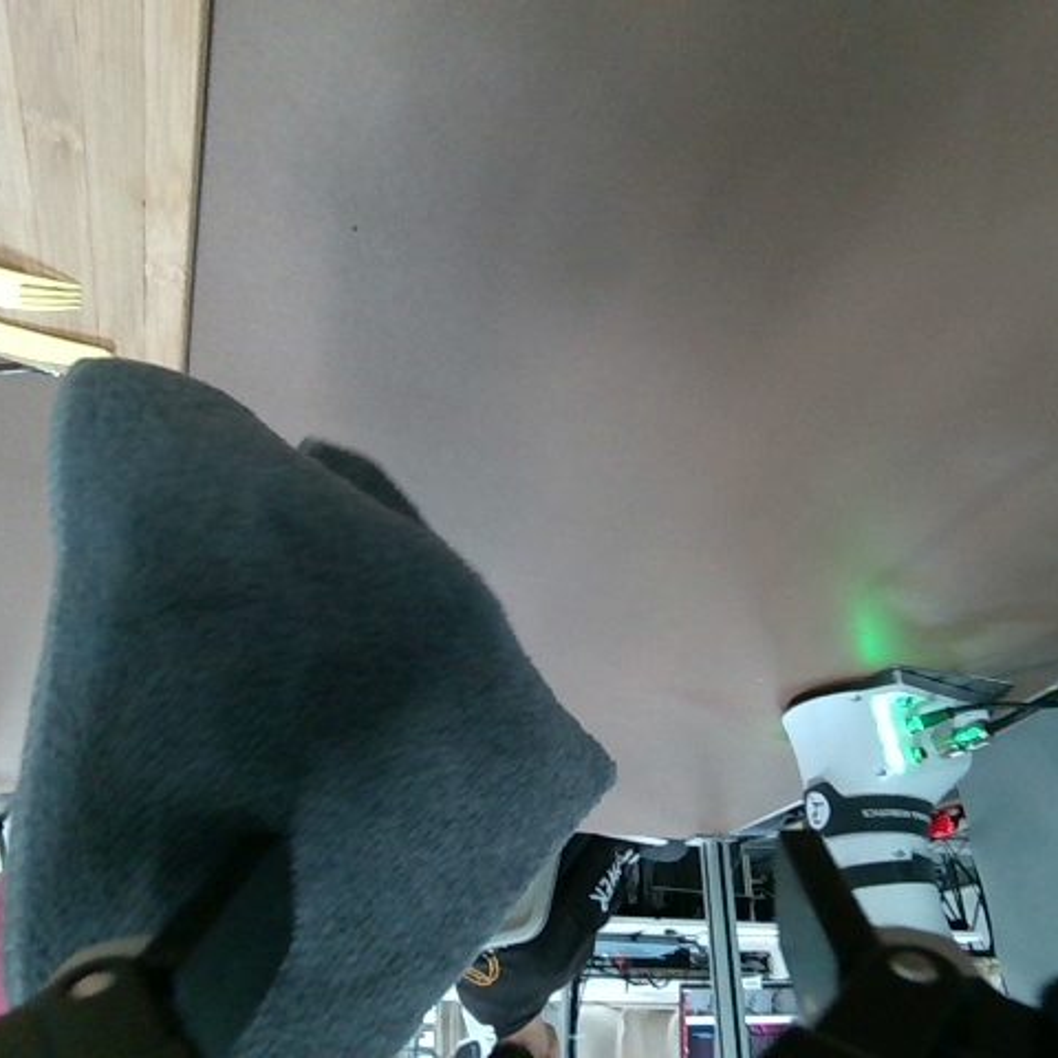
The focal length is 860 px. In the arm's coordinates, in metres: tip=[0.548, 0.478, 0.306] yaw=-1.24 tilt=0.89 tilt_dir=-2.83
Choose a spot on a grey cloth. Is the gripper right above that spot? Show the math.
Grey cloth: at (274, 655)
Where the gripper would land: (569, 21)
Error right in the image ≈ -0.052 m
Error up in the image ≈ 0.015 m (as if seen from straight overhead; perspective puts the point's pixel below the landing spot)
Image right, in the arm's axes = (cos(yaw), sin(yaw)) = (cos(-1.24), sin(-1.24)) = (0.325, -0.946)
Image up, in the arm's axes = (-sin(yaw), cos(yaw)) = (0.946, 0.325)
Move = error right · image right + error up · image up = -0.052 · (0.325, -0.946) + 0.015 · (0.946, 0.325) = (-0.003, 0.054) m
New position = tip + move = (0.548, 0.478) + (-0.003, 0.054) = (0.545, 0.532) m
Distance to move = √((-0.003)² + 0.054²) = 0.054 m
Lined up (within 0.02 m)? 0.054 ≥ 0.02, so no
